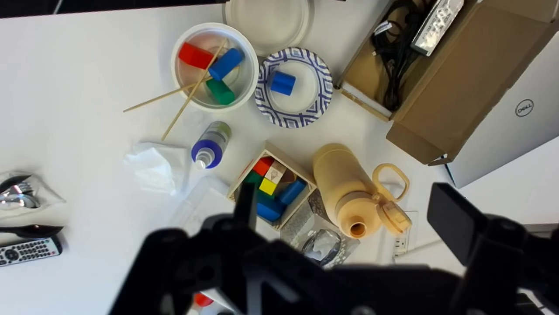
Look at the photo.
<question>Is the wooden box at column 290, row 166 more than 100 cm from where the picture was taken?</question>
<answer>No.</answer>
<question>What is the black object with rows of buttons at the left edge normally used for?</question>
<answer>Controlling a device from a distance</answer>
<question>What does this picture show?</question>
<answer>A view from above past a dark gripper of a white table holding colored blocks in a bowl, on a plate and in a small box, along with a tan bottle, a remote control, a cardboard box and a Dell laptop.</answer>
